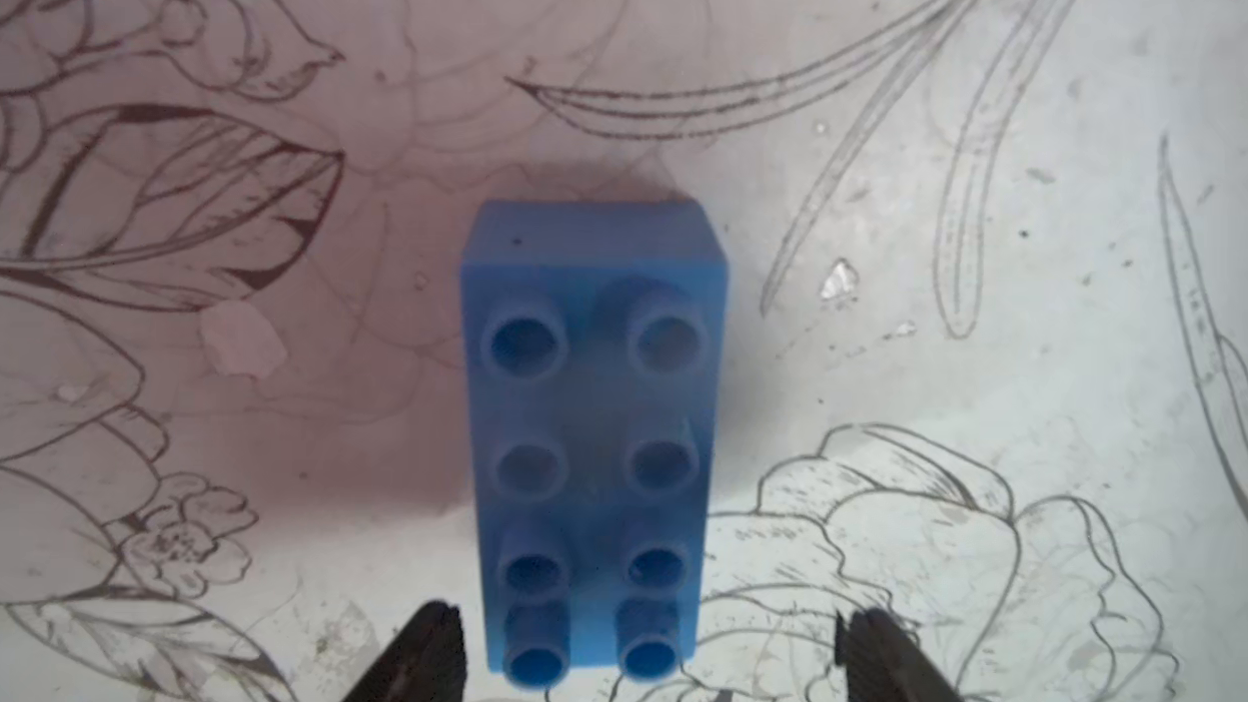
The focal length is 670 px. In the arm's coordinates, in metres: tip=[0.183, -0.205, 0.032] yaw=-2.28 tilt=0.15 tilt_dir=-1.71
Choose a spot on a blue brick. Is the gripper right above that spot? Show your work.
Blue brick: at (587, 285)
Going straight down, the gripper lands at: (660, 635)
Gap right in the picture ≈ -0.008 m
Gap up in the picture ≈ 0.051 m
Picture right, in the arm's axes = (cos(yaw), sin(yaw)) = (cos(-2.28), sin(-2.28)) = (-0.651, -0.759)
Picture up, in the arm's axes = (-sin(yaw), cos(yaw)) = (0.759, -0.651)
Move = gap right × picture right + gap up × picture up = -0.008 × (-0.651, -0.759) + 0.051 × (0.759, -0.651) = (0.044, -0.027) m
Target = tip + move = (0.183, -0.205) + (0.044, -0.027) = (0.227, -0.232) m
Length of the move = √(0.044² + (-0.027)²) = 0.052 m
Lined up (within 0.02 m)? 0.052 ≥ 0.02, so no
